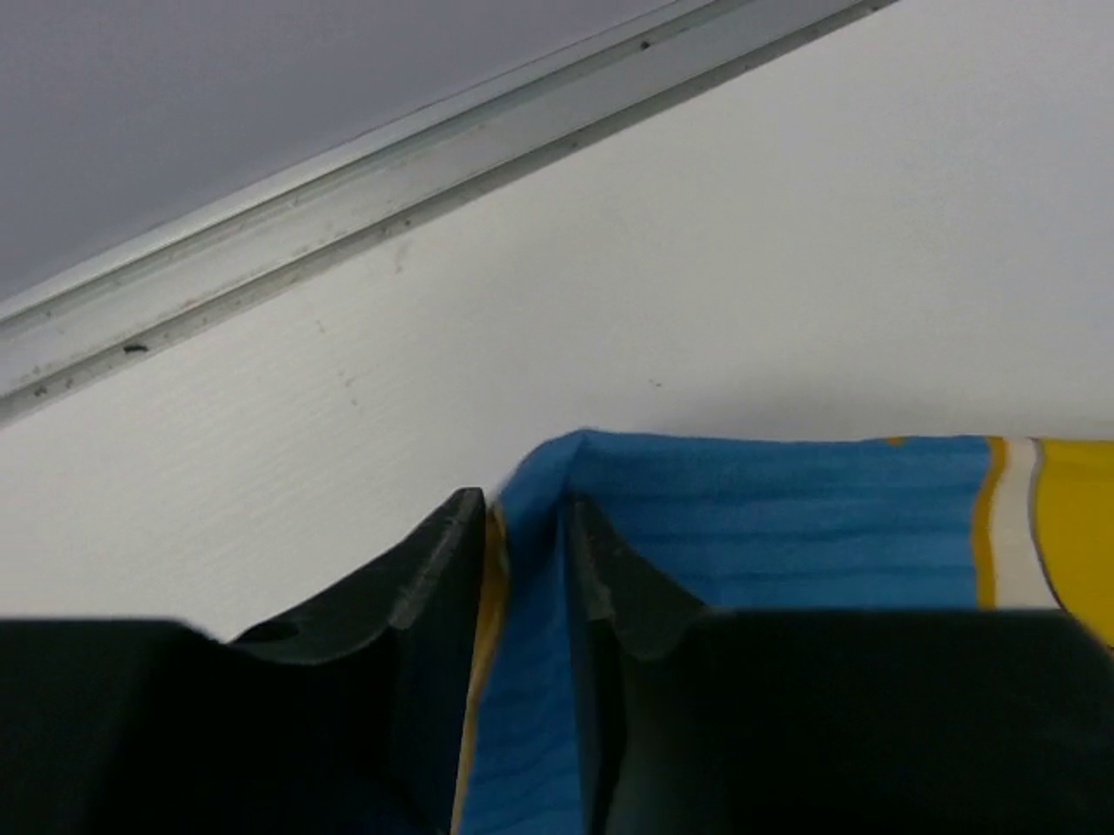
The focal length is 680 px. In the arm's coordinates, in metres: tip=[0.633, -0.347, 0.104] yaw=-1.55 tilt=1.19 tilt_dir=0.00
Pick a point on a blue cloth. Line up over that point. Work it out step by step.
Blue cloth: pixel (756, 522)
Going straight down, the gripper lands at: (524, 519)
Offset right in the picture ~ 0.062 m
Offset up in the picture ~ 0.002 m
Picture right, in the arm's axes = (cos(yaw), sin(yaw)) = (cos(-1.55), sin(-1.55)) = (0.021, -1.000)
Picture up, in the arm's axes = (-sin(yaw), cos(yaw)) = (1.000, 0.021)
Move = offset right * picture right + offset up * picture up = 0.062 * (0.021, -1.000) + 0.002 * (1.000, 0.021) = (0.003, -0.062) m
Target = tip + move = (0.633, -0.347) + (0.003, -0.062) = (0.636, -0.409) m
Distance to move = sqrt(0.003**2 + (-0.062)**2) = 0.062 m
Lined up before the move (within 0.02 m)? 0.062 >= 0.02, so no
